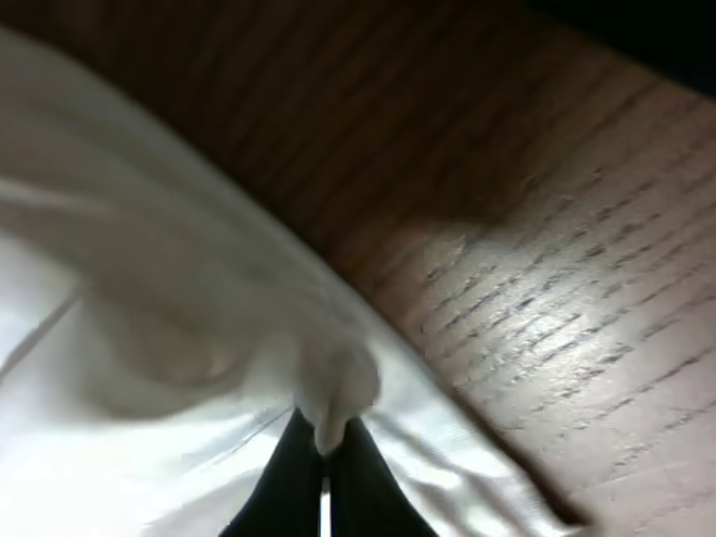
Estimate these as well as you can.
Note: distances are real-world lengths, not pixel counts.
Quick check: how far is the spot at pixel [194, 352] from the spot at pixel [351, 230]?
about 0.040 m
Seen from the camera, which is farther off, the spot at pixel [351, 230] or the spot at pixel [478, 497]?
the spot at pixel [478, 497]
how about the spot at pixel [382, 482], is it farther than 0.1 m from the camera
no
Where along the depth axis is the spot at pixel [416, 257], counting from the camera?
about 0.081 m
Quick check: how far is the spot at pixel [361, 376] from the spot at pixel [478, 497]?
about 0.041 m
